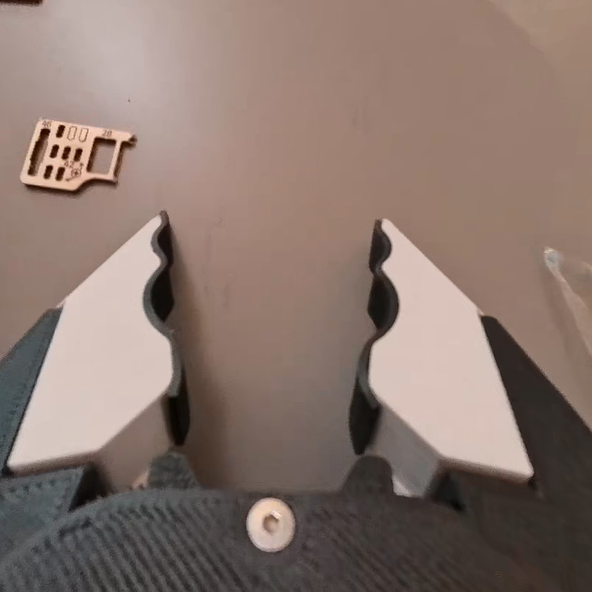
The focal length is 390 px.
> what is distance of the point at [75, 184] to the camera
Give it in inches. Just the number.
5.7
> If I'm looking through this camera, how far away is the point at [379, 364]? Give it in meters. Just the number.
0.080
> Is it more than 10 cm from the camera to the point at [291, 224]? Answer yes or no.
yes
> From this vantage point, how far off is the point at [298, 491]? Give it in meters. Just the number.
0.145
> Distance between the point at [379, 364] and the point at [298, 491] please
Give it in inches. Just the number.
3.4
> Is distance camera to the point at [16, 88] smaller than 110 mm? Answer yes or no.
no
